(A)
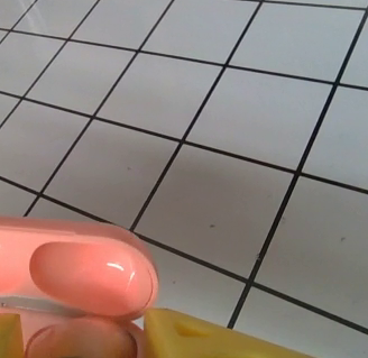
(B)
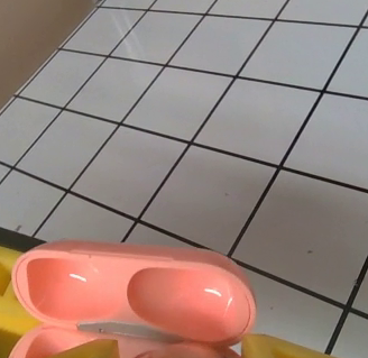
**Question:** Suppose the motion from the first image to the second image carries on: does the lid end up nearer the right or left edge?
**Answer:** right

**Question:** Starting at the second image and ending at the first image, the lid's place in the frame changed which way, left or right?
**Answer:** left

